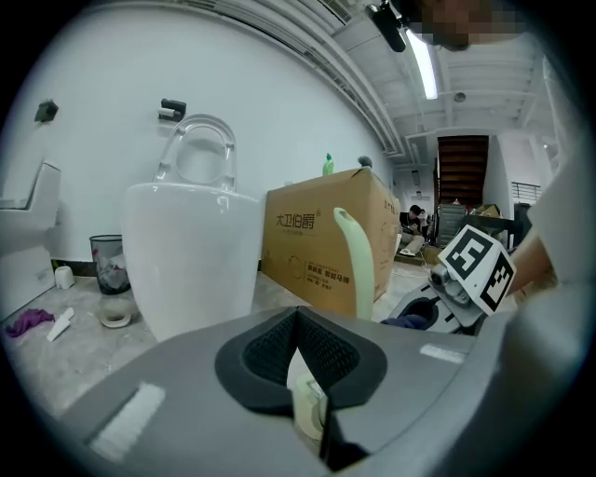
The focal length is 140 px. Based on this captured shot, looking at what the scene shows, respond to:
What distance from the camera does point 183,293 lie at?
0.586ft

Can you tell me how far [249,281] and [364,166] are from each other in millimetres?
600

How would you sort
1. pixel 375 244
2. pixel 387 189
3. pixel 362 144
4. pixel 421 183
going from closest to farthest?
pixel 375 244, pixel 387 189, pixel 362 144, pixel 421 183

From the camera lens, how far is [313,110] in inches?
50.09

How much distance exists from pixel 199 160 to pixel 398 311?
888 mm

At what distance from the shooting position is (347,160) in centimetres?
179.3

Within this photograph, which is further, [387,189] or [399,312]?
[387,189]

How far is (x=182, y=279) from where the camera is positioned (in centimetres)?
17.3

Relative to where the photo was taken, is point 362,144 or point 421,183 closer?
point 362,144

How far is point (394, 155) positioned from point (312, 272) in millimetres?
3919

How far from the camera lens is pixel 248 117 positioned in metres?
0.863

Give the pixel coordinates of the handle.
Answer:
[362,264]

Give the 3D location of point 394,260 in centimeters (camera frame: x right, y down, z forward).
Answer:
(164.0, 39.1, 207.0)

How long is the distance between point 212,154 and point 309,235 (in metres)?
0.660

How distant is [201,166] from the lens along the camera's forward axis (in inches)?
22.32

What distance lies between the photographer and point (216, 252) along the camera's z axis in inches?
7.97

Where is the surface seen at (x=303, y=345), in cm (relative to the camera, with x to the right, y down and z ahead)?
(0.5, 8.1, 9.0)

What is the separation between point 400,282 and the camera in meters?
1.046
